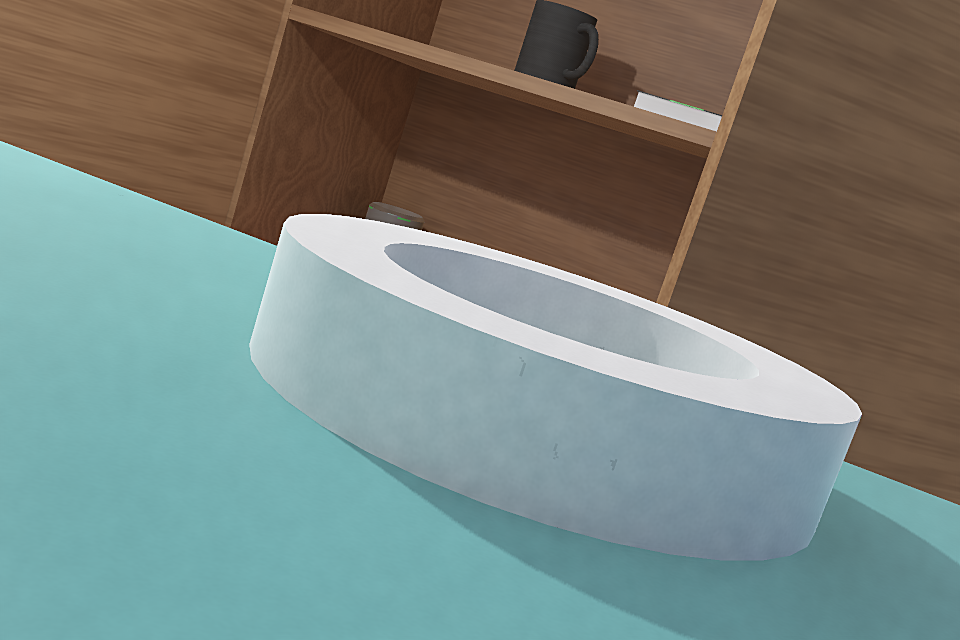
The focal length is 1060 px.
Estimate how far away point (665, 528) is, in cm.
15.8
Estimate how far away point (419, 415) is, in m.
0.16
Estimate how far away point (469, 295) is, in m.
0.24
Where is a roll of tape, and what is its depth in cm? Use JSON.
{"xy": [549, 392], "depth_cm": 15.2}
